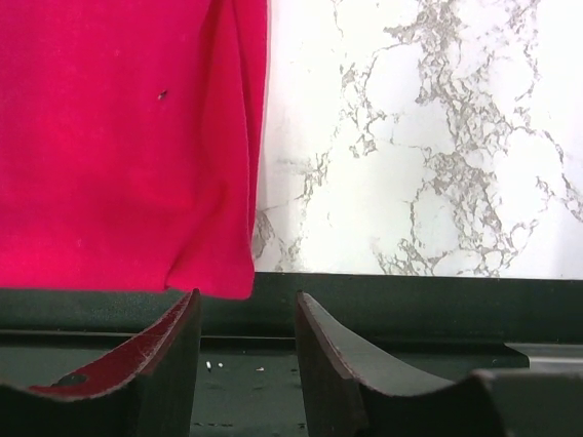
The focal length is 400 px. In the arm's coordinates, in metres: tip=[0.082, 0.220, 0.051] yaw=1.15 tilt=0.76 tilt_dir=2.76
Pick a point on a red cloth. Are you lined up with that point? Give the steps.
Red cloth: pixel (93, 125)
Where the gripper would land if lowered vertically: (250, 284)
Gap right in the picture ~ -0.069 m
Gap up in the picture ~ 0.071 m
Picture right, in the arm's axes = (cos(yaw), sin(yaw)) = (cos(1.15), sin(1.15)) = (0.408, 0.913)
Picture up, in the arm's axes = (-sin(yaw), cos(yaw)) = (-0.913, 0.408)
Move = gap right * picture right + gap up * picture up = -0.069 * (0.408, 0.913) + 0.071 * (-0.913, 0.408) = (-0.093, -0.034) m
Target = tip + move = (0.082, 0.220) + (-0.093, -0.034) = (-0.011, 0.186) m
Length of the move = sqrt((-0.093)**2 + (-0.034)**2) = 0.099 m
Lined up (within 0.02 m)? 0.099 >= 0.02, so no
